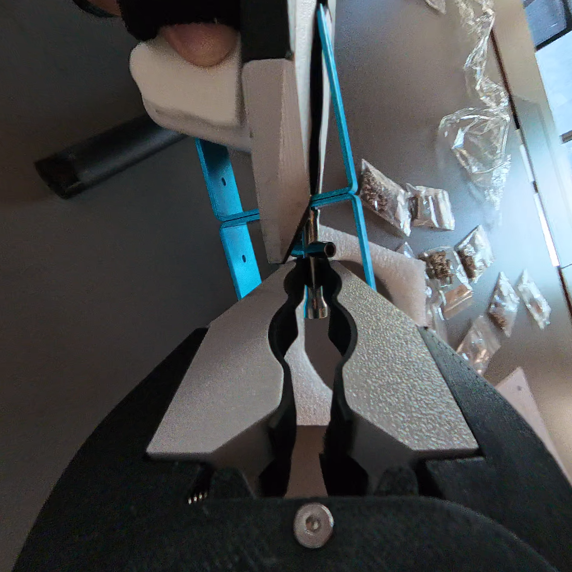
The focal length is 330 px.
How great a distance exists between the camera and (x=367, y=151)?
0.26m

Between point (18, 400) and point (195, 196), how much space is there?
0.12m

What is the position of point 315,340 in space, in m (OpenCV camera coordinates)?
(0.020, 0.034, 0.206)

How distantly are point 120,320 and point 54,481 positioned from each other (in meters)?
0.07

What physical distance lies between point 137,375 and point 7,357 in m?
0.04

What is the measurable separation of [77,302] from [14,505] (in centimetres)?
7.6

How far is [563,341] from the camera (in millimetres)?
387

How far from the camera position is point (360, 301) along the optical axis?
0.10 m

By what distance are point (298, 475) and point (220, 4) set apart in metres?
0.20

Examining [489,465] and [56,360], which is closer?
[489,465]

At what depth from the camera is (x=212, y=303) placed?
0.586 ft

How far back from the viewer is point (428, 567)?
0.04 metres

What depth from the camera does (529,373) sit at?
12.96 inches

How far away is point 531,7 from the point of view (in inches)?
76.51

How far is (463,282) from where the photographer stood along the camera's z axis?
0.934 ft

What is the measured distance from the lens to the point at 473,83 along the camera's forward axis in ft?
1.22

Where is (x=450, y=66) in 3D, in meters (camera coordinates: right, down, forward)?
(0.187, -0.246, 0.363)

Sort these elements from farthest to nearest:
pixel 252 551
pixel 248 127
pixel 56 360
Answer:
pixel 56 360
pixel 248 127
pixel 252 551

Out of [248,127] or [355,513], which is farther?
[248,127]

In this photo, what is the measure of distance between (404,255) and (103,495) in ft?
0.73

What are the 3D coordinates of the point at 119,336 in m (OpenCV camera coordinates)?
(-0.072, 0.023, 0.155)

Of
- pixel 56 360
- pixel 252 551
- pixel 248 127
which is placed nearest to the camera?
pixel 252 551

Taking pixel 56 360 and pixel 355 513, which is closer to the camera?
pixel 355 513
